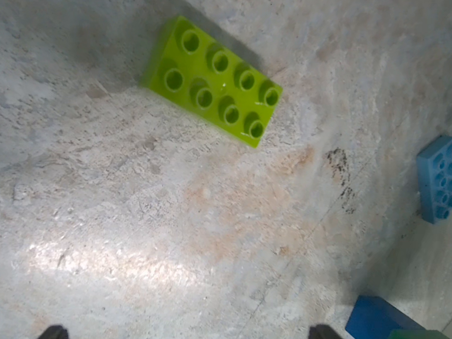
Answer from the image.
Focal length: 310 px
From the camera, how far is the lime oblong lego brick @ 197,73? Report lengths in millimetres. Roughly is fine. Reply in plain English. I'd estimate 136 millimetres.
Which direction and how far sideways to align the fingertips with the lime oblong lego brick @ 197,73? Report lengths in millimetres. Roughly is fine. Reply in plain English. About 4 millimetres to the right, I think.
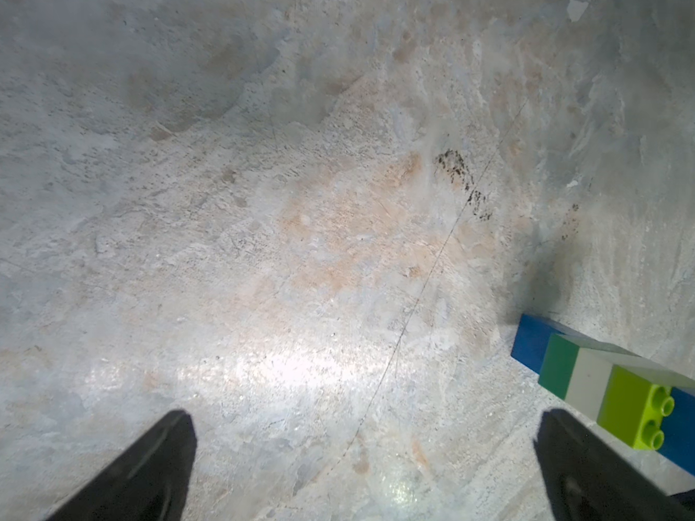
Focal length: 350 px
From the camera, how far is the green block @ 639,400? Report lengths in millimetres. Roughly is fine. Reply in plain English. I'd estimate 172 millimetres.
Which direction and how far sideways to align the fingertips with the green block @ 639,400? Report lengths in millimetres. Roughly is fine. Reply in plain English. About 134 millimetres to the right, I think.
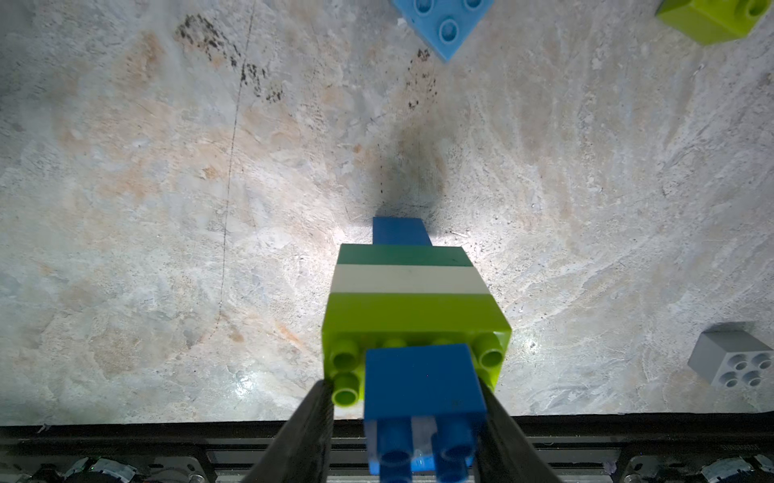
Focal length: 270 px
From the camera, how far is the green block @ 713,21? Report lengths in millimetres. Roughly is fine. Reply in plain English. I'd estimate 120 millimetres.
Which direction and how far sideways to align the fingertips with the green block @ 713,21? Report lengths in millimetres. Roughly is fine. Reply in plain English. About 141 millimetres to the right, I think.
